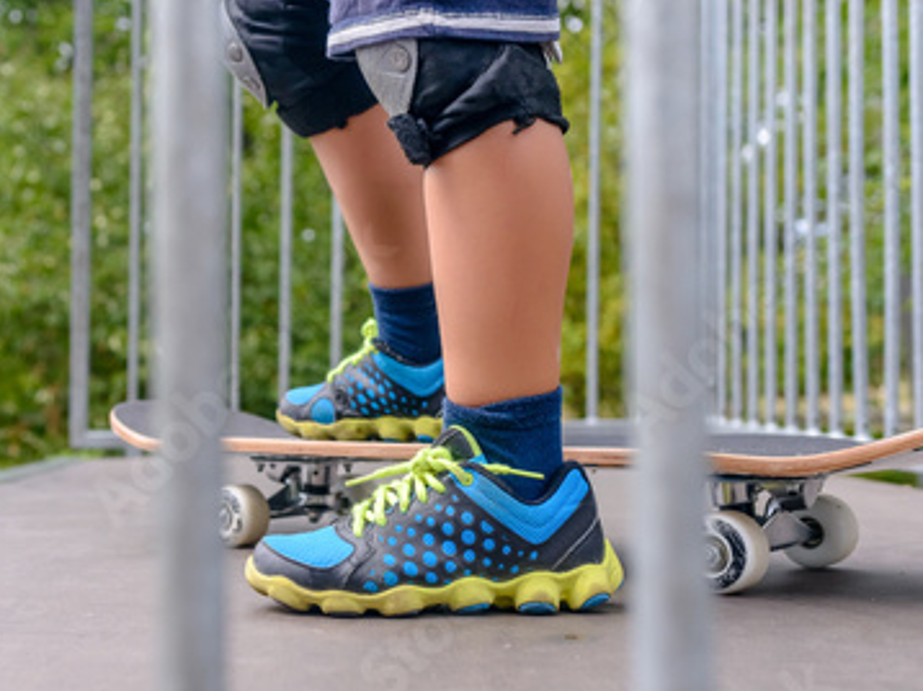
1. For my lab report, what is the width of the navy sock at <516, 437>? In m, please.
~0.08 metres
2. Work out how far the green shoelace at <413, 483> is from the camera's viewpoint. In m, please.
~1.11 metres
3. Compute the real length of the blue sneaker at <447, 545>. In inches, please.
~9 inches
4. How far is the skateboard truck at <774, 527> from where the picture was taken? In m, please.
~1.20 metres
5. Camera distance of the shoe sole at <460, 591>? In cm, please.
~108 centimetres
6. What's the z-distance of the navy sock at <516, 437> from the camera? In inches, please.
~43 inches
